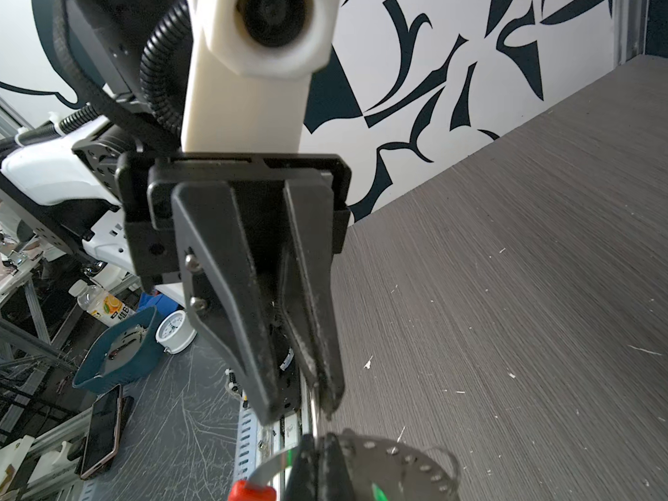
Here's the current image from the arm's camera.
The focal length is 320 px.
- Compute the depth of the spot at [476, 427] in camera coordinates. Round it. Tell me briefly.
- From the lens, the spot at [476, 427] is about 0.34 m away.
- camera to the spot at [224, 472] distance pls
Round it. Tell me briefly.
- The spot at [224, 472] appears at a camera distance of 0.45 m.
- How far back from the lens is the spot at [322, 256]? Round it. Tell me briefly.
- From the viewpoint of this photo, the spot at [322, 256] is 0.12 m away.
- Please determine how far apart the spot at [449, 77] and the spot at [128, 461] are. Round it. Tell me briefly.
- The distance from the spot at [449, 77] to the spot at [128, 461] is 0.90 m.
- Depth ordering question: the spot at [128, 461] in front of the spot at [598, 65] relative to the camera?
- yes
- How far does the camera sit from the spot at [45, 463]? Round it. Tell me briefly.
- From the viewpoint of this photo, the spot at [45, 463] is 0.69 m away.
